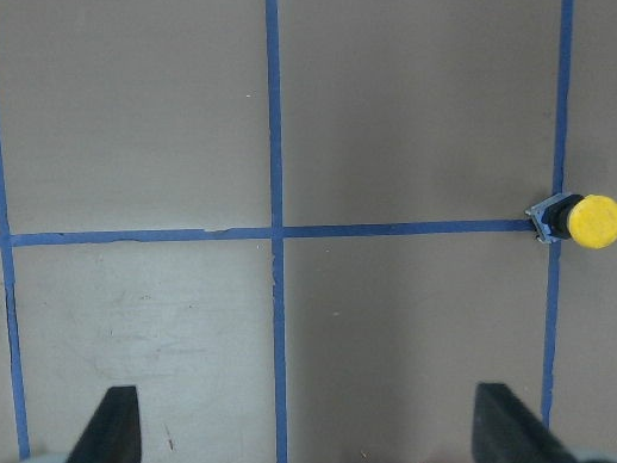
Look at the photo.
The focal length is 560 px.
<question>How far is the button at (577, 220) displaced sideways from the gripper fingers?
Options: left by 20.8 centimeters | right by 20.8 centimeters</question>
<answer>right by 20.8 centimeters</answer>
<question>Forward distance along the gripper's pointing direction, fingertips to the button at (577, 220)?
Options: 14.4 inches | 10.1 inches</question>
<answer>10.1 inches</answer>
